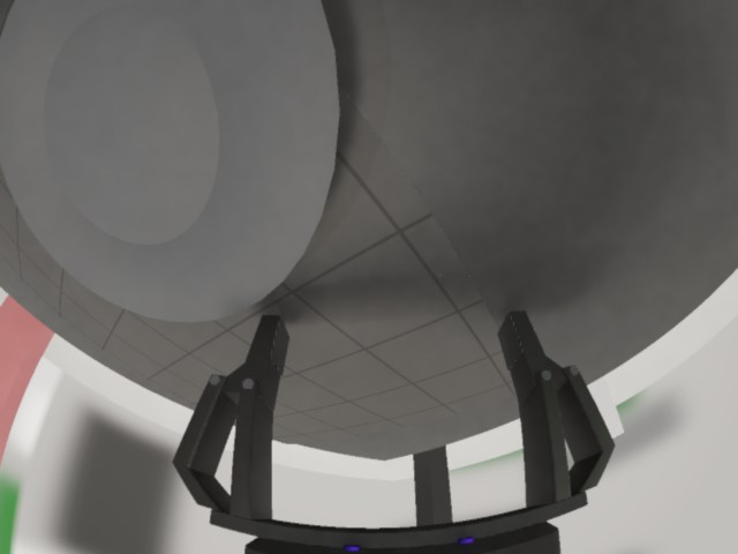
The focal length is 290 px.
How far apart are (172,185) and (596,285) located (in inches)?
7.96

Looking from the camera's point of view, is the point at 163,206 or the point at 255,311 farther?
the point at 255,311

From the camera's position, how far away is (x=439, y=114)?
0.245ft

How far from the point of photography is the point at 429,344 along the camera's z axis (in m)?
0.154

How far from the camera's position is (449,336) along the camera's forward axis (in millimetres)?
149

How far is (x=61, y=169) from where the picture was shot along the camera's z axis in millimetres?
69

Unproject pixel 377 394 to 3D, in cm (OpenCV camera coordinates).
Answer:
(0.6, 8.6, 20.0)

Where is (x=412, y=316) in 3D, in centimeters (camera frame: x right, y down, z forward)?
(2.1, 1.9, 13.7)

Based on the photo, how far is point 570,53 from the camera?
0.055 meters

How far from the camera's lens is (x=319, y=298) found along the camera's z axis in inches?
5.06

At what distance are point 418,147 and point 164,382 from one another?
0.934 feet

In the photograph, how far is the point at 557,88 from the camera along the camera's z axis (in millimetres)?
64

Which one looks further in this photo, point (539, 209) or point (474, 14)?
point (539, 209)

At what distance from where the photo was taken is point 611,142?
2.85 inches

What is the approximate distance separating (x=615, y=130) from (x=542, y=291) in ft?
0.274

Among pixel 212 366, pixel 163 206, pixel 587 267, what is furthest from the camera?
pixel 212 366

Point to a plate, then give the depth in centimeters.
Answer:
[170,144], 7.3 centimeters

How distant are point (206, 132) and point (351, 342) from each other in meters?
0.120
